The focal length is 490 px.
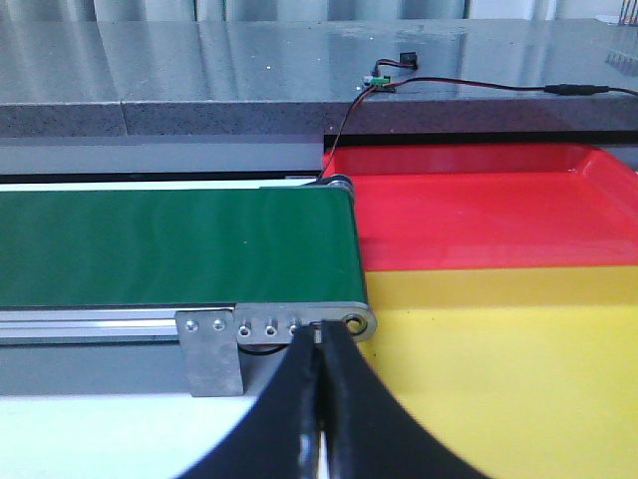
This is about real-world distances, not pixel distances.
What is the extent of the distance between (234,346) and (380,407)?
22.7 centimetres

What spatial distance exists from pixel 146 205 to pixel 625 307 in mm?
379

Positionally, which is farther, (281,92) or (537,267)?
(281,92)

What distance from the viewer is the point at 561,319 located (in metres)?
0.369

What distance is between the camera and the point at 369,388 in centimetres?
8.3

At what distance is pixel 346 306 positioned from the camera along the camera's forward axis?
0.281 metres

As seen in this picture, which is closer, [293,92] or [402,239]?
[402,239]

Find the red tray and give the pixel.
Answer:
(479,205)

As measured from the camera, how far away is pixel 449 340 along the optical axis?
34.9cm

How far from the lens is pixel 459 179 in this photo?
57.9 centimetres

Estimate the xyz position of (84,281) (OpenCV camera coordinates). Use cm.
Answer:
(-14.2, 3.3, 30.3)

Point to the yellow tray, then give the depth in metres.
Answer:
[498, 349], 0.341 metres

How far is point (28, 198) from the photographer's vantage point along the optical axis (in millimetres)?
400

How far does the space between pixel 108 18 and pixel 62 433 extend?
1041 mm

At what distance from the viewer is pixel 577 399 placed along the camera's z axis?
0.305 m

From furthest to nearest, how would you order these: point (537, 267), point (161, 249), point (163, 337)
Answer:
point (537, 267) > point (161, 249) > point (163, 337)

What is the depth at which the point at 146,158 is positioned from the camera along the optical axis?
590 millimetres

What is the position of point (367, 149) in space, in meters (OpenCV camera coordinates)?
(0.061, -0.093, 0.578)

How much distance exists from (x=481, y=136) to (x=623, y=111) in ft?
0.486
